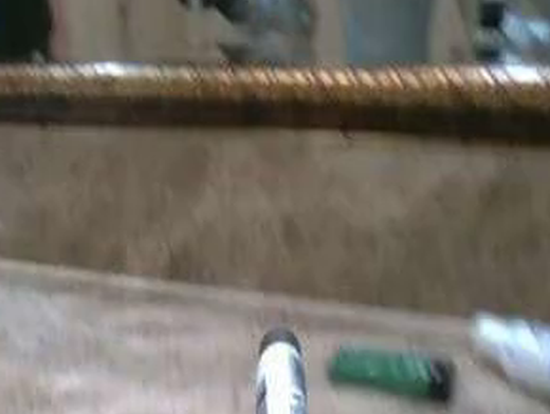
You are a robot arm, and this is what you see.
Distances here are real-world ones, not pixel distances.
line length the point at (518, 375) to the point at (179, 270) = 35.3 centimeters
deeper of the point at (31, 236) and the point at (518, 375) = the point at (31, 236)
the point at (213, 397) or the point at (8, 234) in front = the point at (213, 397)
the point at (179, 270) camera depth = 66.6 centimeters
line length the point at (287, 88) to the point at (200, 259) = 16.7 centimeters
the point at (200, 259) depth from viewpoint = 65.6 centimeters
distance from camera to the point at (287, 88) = 59.5 centimeters
